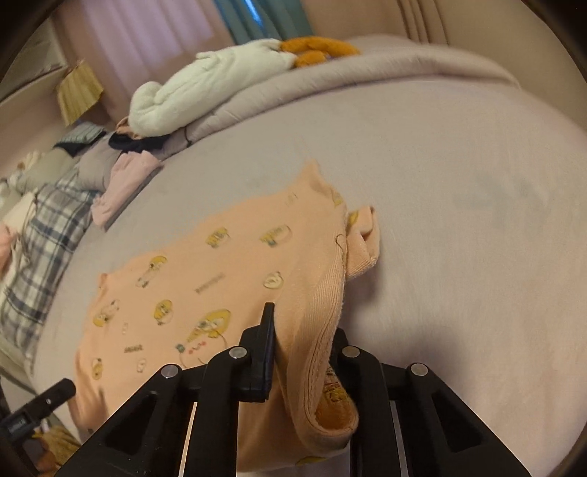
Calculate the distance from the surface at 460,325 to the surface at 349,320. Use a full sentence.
A string stretched from the surface at 460,325 to the surface at 349,320 would measure 7.5 cm.
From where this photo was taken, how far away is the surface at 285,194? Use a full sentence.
The distance from the camera to the surface at 285,194 is 22.5 cm.
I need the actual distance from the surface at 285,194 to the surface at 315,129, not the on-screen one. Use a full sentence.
The surface at 315,129 lies at a distance from the surface at 285,194 of about 18.9 cm.
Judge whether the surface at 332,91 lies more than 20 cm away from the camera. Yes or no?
Yes
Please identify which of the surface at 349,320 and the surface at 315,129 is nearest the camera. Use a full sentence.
Comparing the surface at 349,320 with the surface at 315,129, the nearer to the camera is the surface at 349,320.
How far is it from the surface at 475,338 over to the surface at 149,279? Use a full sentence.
The surface at 475,338 and the surface at 149,279 sit about 30.0 cm from each other.
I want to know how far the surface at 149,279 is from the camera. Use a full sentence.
The distance from the camera to the surface at 149,279 comes out to 21.7 cm.
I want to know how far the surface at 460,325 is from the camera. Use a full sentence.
Looking through the camera, the surface at 460,325 is about 10.7 cm away.
